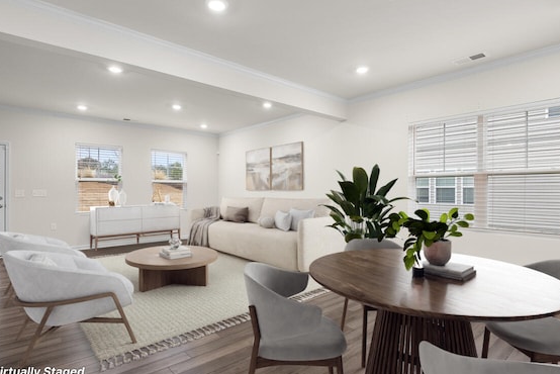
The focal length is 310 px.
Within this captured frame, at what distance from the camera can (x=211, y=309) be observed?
2965 millimetres

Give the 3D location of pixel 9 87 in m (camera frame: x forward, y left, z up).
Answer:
(4.39, 3.77, 1.39)

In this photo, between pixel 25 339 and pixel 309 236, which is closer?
pixel 25 339

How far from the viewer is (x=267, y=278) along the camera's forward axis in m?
1.72

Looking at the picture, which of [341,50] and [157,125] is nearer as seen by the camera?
[341,50]

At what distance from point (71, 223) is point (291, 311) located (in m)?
6.08

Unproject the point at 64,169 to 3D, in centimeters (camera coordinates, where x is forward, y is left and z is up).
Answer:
(587, 405, 33)

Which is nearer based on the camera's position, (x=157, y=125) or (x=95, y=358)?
(x=95, y=358)

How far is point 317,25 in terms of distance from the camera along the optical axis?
2.79 meters

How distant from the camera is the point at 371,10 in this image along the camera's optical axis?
2554mm

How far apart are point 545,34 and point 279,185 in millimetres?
4385

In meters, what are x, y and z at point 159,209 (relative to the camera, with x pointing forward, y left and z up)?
(6.62, 2.57, -0.49)

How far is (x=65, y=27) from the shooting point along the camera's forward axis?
8.40ft

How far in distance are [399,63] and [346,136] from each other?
1.60m

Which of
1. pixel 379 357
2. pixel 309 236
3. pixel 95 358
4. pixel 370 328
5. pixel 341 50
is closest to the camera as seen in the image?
pixel 379 357

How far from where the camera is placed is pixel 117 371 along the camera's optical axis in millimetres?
1971

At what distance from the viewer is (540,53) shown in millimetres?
3186

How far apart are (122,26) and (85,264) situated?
6.98 ft

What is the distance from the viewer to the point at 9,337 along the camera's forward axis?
242cm

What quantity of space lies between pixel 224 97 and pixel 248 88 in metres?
1.18

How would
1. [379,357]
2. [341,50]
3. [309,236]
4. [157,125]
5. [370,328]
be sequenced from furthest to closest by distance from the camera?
1. [157,125]
2. [309,236]
3. [341,50]
4. [370,328]
5. [379,357]

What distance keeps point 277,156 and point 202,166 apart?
7.70ft

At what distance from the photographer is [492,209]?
3532 millimetres
